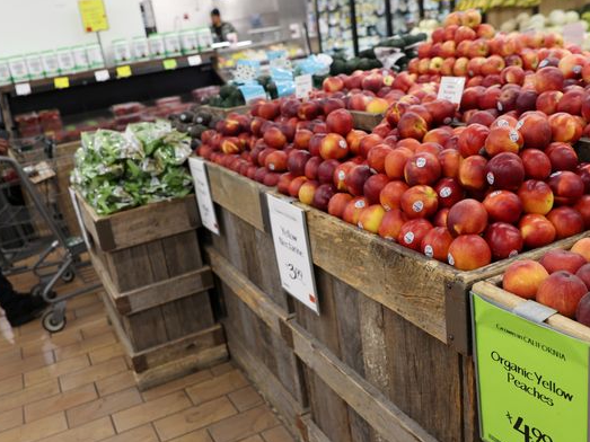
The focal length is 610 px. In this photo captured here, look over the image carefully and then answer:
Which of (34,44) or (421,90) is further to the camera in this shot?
(34,44)

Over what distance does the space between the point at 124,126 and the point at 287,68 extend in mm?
1592

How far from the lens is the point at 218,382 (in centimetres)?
302

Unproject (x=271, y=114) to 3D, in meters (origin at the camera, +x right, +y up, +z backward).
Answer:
(-0.11, 0.48, -2.76)

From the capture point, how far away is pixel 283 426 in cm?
261

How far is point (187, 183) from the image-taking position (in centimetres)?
294

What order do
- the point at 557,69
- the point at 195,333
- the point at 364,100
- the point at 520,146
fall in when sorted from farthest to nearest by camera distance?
the point at 195,333 → the point at 364,100 → the point at 557,69 → the point at 520,146

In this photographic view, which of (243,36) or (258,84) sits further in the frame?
(243,36)

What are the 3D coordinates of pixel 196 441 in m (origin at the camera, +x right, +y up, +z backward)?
(-0.43, -0.96, -2.59)

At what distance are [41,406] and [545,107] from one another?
2.68 m

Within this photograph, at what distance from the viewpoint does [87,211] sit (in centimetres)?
308

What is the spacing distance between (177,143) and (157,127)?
194 mm

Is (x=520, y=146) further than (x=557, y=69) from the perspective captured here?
No

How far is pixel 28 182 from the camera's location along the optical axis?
356cm

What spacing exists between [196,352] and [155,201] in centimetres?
83

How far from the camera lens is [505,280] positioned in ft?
3.91

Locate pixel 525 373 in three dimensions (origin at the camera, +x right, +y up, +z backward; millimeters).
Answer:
(417, -278, -1108)

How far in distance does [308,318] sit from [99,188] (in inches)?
52.5

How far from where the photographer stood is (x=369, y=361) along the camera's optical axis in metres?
1.74

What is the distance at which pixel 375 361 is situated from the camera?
67.1 inches

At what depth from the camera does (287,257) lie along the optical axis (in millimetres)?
2030

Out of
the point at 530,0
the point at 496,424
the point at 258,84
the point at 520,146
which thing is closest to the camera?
the point at 496,424

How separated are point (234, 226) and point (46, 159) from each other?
2.54 metres
